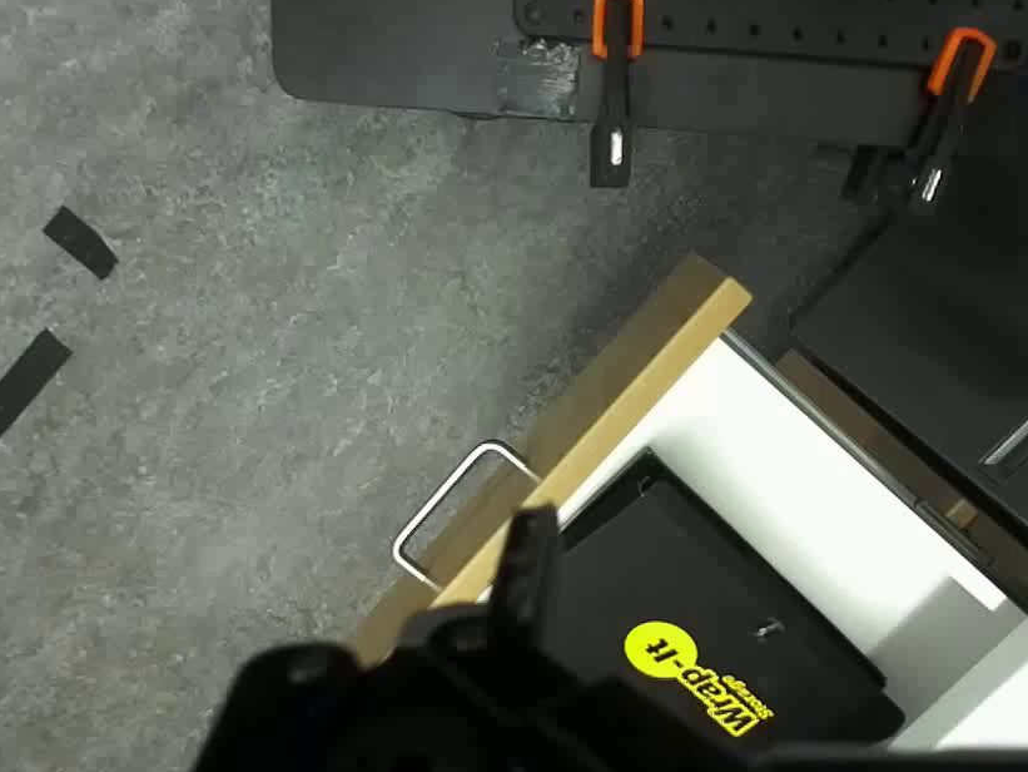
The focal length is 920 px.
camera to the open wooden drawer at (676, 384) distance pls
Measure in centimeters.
50.5 centimetres
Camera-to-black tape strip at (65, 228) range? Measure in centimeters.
130.4 centimetres
